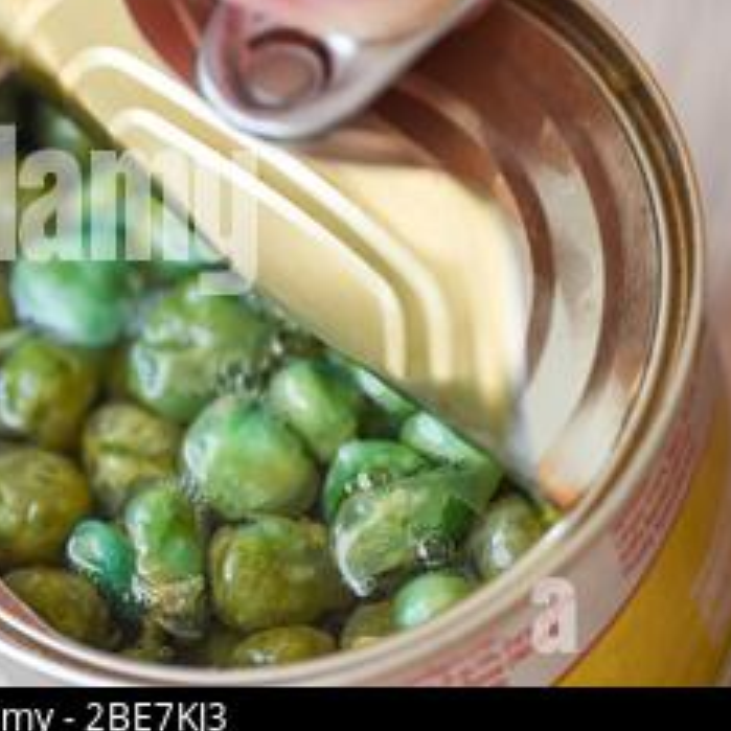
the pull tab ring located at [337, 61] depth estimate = 238 millimetres
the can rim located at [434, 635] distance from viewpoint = 227 millimetres
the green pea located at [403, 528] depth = 248 millimetres
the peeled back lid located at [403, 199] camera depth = 246 millimetres
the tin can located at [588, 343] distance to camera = 242 millimetres
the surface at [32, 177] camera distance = 276 millimetres
